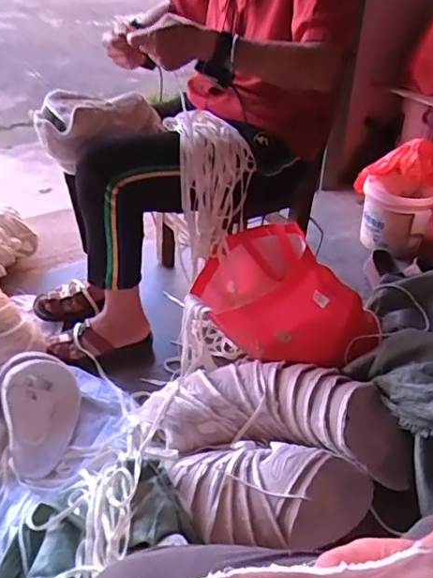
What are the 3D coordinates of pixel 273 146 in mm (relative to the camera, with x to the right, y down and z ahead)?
(113, -282, 1040)

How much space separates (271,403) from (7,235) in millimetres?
836

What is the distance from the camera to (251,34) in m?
1.04

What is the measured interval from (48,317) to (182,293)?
387 millimetres

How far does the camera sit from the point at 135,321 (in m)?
1.17

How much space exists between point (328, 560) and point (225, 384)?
1.992 feet

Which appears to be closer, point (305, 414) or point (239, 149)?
point (305, 414)

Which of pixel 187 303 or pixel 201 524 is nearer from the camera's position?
pixel 201 524

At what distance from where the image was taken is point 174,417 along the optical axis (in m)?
0.87

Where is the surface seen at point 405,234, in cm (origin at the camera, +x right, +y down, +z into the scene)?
(54.3, -15.7, 148.0)

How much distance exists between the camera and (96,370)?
3.768 feet

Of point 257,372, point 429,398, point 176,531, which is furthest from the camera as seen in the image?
point 257,372

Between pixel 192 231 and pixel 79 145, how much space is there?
0.28 metres

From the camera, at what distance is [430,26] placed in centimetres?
140.7

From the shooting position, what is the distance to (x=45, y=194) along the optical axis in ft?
6.46

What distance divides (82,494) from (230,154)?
654 mm

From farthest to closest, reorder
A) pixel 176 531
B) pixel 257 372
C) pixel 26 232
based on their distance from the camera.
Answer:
pixel 26 232
pixel 257 372
pixel 176 531

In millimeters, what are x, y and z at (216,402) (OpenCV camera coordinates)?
(0, 192, 885)

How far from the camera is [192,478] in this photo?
0.79 meters

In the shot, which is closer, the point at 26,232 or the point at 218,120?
the point at 218,120

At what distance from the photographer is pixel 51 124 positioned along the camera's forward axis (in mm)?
938

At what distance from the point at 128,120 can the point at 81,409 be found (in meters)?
0.57

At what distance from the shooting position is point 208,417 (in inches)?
34.59
